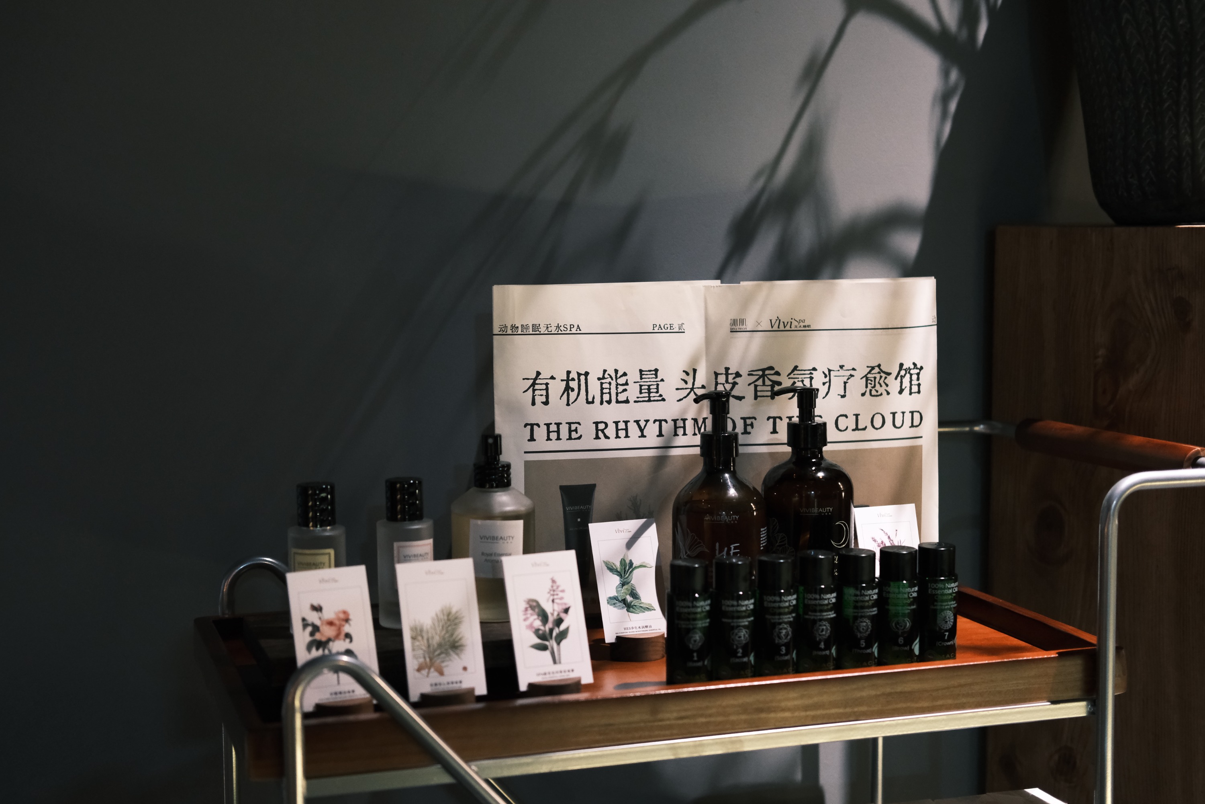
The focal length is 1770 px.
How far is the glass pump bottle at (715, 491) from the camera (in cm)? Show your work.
Endpoints: (709, 391), (709, 565)
Actual span ≈ 13.9 cm
Span in the image = 565 - 391 = 174 px
Depth = focal length × actual span / span in the image = 1770 × 13.9 / 174 = 141.4 cm
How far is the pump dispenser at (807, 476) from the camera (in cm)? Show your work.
Endpoints: (808, 386), (808, 549)
Actual span ≈ 13.3 cm
Span in the image = 549 - 386 = 163 px
Depth = focal length × actual span / span in the image = 1770 × 13.3 / 163 = 144.4 cm
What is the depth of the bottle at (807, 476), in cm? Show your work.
Endpoints: (808, 387), (808, 549)
Actual span ≈ 13.3 cm
Span in the image = 549 - 387 = 162 px
Depth = focal length × actual span / span in the image = 1770 × 13.3 / 162 = 145.3 cm
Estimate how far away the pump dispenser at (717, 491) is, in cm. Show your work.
Endpoints: (710, 390), (709, 564)
Actual span ≈ 13.9 cm
Span in the image = √((710 - 709)² + (564 - 390)²) = 174 px
Depth = focal length × actual span / span in the image = 1770 × 13.9 / 174 = 141.4 cm
